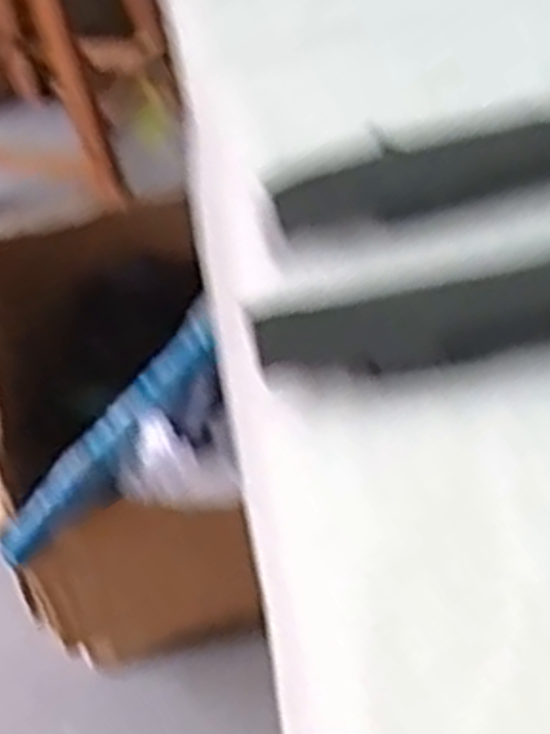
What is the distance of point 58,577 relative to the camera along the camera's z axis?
1116mm

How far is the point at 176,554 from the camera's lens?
1.13 meters

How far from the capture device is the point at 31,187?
5.204ft

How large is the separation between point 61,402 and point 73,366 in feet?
0.13

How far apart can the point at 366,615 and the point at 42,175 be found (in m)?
1.24

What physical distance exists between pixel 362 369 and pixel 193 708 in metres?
0.78

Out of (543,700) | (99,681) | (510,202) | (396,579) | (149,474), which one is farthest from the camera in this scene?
(99,681)

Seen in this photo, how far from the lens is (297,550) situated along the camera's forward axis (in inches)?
17.55

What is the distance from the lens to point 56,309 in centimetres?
126.5

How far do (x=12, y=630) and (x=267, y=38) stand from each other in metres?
0.82

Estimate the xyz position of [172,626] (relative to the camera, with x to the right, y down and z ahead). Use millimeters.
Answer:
(-103, 262, 1180)

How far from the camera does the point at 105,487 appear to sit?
1015 mm

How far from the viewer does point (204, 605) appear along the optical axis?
3.848 feet

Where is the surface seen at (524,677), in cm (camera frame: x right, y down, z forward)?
(8.6, 10.7, 39.5)

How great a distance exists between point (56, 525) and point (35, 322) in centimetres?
33.4

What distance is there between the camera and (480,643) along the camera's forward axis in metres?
0.41

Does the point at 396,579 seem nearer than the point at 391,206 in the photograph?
Yes

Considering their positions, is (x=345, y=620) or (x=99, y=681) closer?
(x=345, y=620)

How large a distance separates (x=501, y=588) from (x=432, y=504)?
44 mm

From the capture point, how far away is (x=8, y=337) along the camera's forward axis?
4.175 ft

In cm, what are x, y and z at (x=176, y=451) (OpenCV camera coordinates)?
(-8.0, 7.0, 96.7)

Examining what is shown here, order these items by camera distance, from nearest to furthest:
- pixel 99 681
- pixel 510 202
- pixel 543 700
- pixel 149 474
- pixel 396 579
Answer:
1. pixel 543 700
2. pixel 396 579
3. pixel 510 202
4. pixel 149 474
5. pixel 99 681
